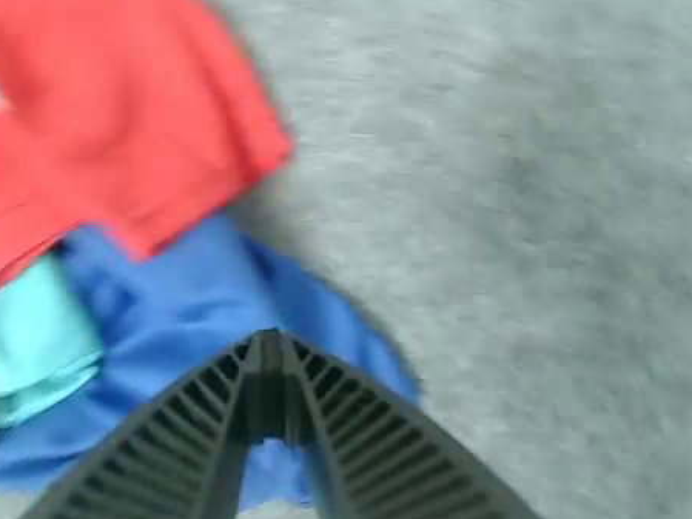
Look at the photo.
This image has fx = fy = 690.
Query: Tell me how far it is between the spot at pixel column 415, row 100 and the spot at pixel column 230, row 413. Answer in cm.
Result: 24.3 cm
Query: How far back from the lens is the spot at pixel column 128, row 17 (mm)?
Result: 288 mm
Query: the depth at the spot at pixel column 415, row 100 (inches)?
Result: 12.7 in
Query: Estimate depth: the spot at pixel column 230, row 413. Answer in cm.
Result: 10.5 cm
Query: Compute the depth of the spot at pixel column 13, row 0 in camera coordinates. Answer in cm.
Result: 28.0 cm
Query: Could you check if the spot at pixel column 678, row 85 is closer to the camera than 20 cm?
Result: no
